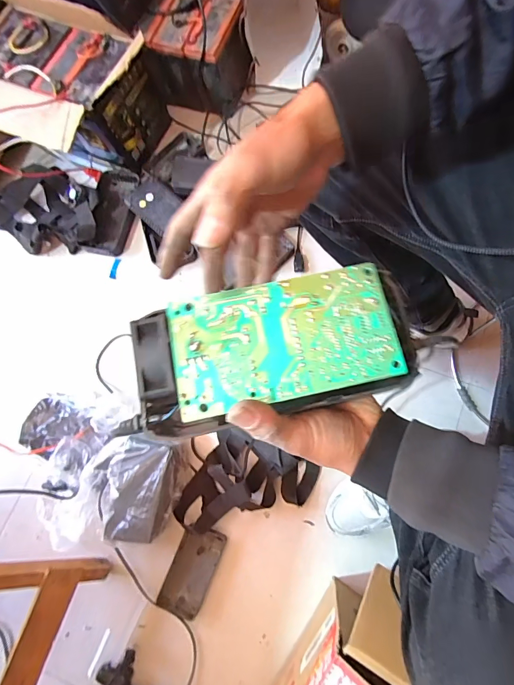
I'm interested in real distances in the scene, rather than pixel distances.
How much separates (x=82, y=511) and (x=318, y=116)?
0.753 meters

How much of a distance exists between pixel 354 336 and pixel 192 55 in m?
0.893

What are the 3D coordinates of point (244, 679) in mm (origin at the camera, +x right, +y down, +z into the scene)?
(-12, 606, 675)

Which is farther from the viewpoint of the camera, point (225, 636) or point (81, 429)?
point (81, 429)

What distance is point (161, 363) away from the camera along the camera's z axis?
27.6cm

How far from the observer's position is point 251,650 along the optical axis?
69.1cm

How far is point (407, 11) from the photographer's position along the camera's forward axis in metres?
0.255

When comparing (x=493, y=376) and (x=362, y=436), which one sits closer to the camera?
(x=362, y=436)

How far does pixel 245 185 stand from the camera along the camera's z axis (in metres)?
0.253

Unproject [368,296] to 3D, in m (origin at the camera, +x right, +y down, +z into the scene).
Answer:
(0.088, -0.034, 0.275)

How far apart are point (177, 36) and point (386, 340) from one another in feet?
3.077

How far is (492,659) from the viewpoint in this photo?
231 mm

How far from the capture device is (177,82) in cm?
95.7

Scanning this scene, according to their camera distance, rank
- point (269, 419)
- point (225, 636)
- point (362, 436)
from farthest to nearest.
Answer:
1. point (225, 636)
2. point (362, 436)
3. point (269, 419)

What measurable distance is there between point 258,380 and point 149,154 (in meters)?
0.913

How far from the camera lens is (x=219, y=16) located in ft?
2.867

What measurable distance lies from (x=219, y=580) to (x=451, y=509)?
0.631 meters

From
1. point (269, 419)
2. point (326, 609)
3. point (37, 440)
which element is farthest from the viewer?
point (37, 440)

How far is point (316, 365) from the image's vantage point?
26.4 cm

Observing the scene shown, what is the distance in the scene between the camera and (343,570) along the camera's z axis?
69.9 cm

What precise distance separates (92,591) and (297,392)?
29.53 inches

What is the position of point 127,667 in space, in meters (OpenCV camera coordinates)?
(-0.216, 0.579, 0.702)

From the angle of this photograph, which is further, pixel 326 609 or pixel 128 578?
pixel 128 578
